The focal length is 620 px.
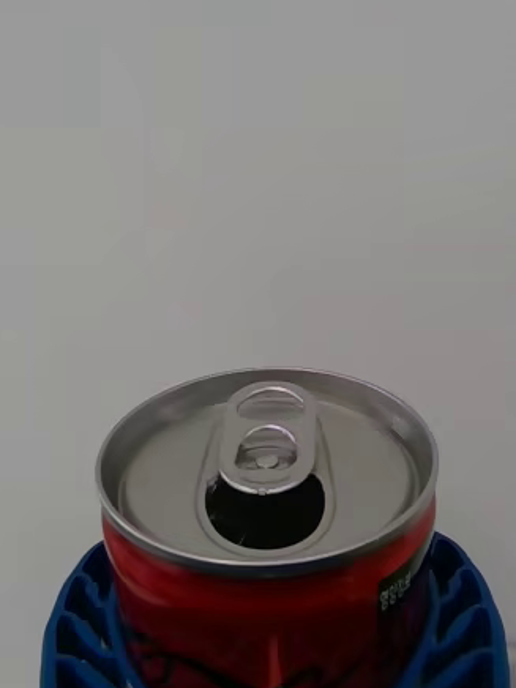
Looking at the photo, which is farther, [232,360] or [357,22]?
[232,360]

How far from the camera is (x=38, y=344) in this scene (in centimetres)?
32.2

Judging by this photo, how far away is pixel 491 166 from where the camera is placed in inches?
7.39

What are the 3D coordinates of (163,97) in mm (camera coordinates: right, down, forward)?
(-36, -95, 236)

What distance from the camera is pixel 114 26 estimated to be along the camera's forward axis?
9.32 inches

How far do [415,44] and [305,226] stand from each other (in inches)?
2.75

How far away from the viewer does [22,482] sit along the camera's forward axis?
0.37 m

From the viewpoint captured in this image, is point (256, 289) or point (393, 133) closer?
point (393, 133)

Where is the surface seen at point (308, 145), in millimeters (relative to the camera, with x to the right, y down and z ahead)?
(18, -69, 214)

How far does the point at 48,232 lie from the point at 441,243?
182mm

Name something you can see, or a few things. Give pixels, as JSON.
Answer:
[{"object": "can", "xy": [270, 567]}]

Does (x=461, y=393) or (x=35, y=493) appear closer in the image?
(x=461, y=393)

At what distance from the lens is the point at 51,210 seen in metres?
0.28

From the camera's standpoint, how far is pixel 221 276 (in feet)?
0.82

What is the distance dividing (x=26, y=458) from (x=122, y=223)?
0.558 ft

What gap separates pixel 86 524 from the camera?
361 mm

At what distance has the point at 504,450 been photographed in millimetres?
217

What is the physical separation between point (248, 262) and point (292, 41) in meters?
0.08
